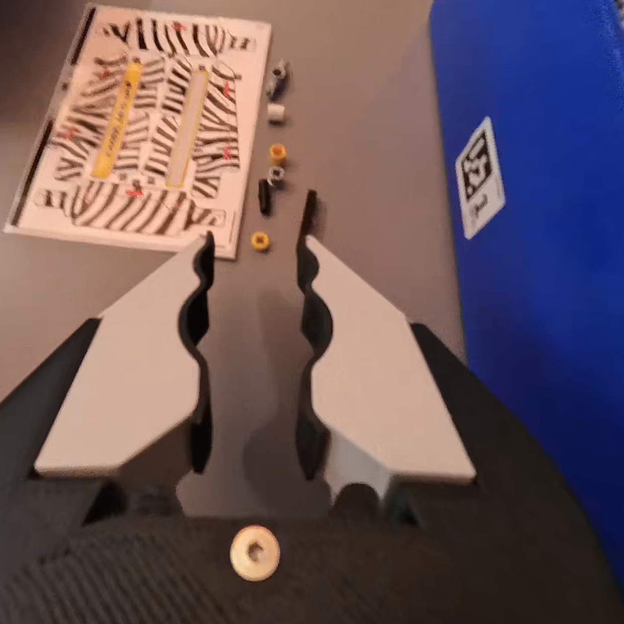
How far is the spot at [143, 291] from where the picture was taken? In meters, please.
The depth is 0.097 m.
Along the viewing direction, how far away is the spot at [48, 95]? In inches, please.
7.2 in from the camera.
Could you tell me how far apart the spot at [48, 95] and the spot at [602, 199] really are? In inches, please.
Close to 9.2 in.
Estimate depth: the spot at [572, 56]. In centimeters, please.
The camera is 11.2 cm from the spot at [572, 56].
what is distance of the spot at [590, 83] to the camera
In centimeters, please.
Depth: 10.6 cm.
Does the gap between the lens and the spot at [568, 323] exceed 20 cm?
No
